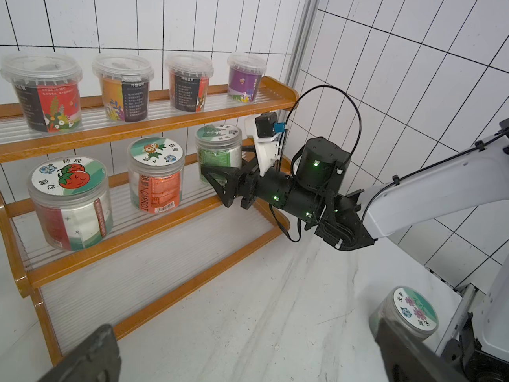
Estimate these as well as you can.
<question>How far does the TCP still need to travel forward to reach the level of the lid label near (155, 151)? Tell me briefly.</question>
<answer>The lid label near (155, 151) is 304mm ahead.</answer>
<question>What advance is still needed to bring the fingertips level with the container near (68, 184)? Tell me briefly.</question>
<answer>213mm in the pointing direction.</answer>
<question>Does the container near (68, 184) appear on the right-hand side relative to the gripper? Yes or no?</question>
<answer>no</answer>
<question>Right or left: which way to slide the gripper toward the lid label near (155, 151)? Tell me briefly.</question>
<answer>Easy: left.</answer>
